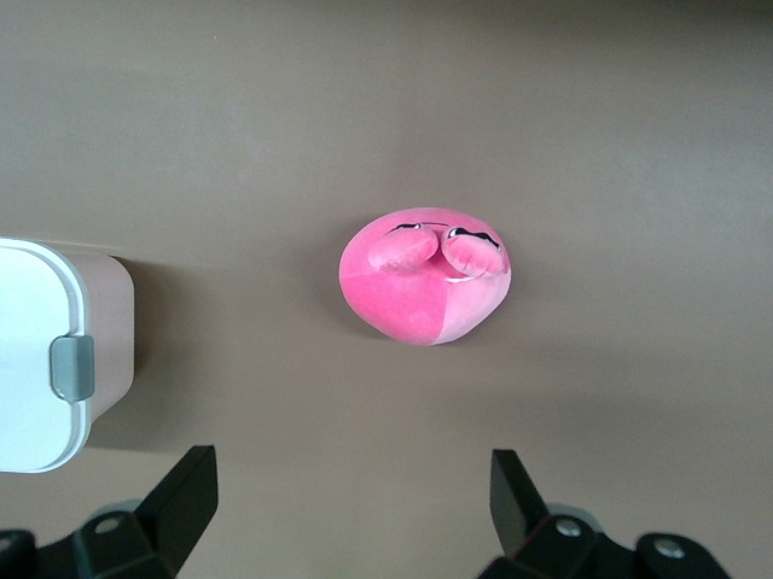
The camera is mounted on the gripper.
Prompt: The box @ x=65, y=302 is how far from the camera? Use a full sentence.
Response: The distance between the lens and the box @ x=65, y=302 is 0.443 m.

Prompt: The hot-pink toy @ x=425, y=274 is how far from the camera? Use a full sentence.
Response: The distance between the lens and the hot-pink toy @ x=425, y=274 is 0.425 m.

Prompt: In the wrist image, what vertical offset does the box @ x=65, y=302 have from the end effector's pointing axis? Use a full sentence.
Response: In tool coordinates, the vertical delta from the gripper's pointing axis to the box @ x=65, y=302 is 0.017 m up.

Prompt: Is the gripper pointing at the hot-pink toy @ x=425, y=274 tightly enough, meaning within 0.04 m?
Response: No

